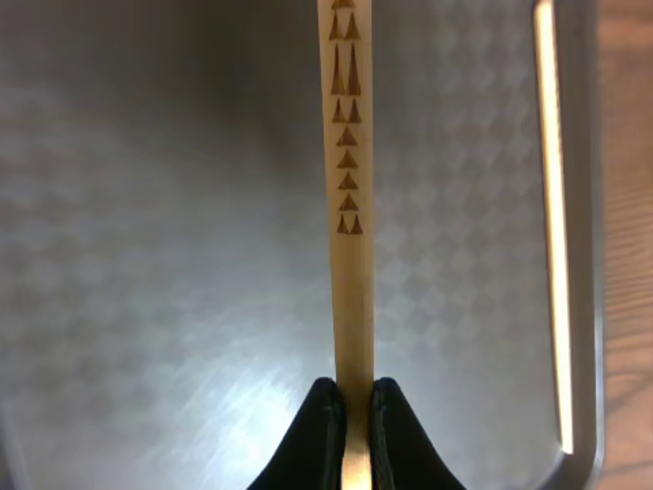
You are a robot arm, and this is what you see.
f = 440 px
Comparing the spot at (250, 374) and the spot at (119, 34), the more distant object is the spot at (250, 374).
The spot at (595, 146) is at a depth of 22.4 centimetres.
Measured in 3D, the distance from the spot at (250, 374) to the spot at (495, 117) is 17.3 centimetres.
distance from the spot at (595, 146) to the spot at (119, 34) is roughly 23.1 centimetres
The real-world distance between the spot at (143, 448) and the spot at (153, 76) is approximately 16.5 centimetres.
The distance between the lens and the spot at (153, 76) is 18.5 centimetres.
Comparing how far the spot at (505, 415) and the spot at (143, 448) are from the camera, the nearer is the spot at (143, 448).
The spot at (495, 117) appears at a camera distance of 21.4 centimetres.
